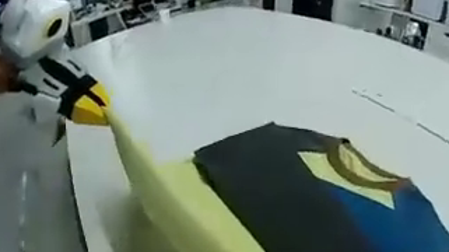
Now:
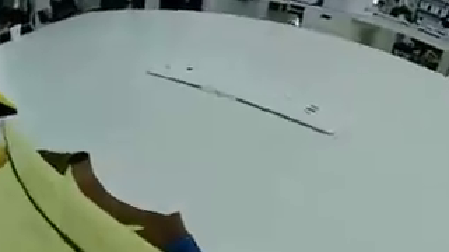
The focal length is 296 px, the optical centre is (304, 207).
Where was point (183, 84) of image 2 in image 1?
[380, 106]
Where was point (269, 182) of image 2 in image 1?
[442, 172]
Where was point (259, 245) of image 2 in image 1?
[443, 196]
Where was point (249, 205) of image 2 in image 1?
[436, 180]
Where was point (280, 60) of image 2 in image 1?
[432, 94]
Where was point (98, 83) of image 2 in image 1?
[317, 91]
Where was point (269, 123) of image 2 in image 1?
[436, 142]
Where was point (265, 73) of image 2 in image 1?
[425, 104]
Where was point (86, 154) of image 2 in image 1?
[347, 141]
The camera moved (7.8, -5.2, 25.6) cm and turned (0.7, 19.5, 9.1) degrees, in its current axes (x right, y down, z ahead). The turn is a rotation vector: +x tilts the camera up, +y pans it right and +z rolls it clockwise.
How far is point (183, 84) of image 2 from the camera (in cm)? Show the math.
In image 1: (380, 106)
Lens distortion: too large to triangulate
Estimated depth ≈ 33.0 cm
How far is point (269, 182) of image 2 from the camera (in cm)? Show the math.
In image 1: (442, 172)
Lens distortion: too large to triangulate
Estimated depth ≈ 21.4 cm
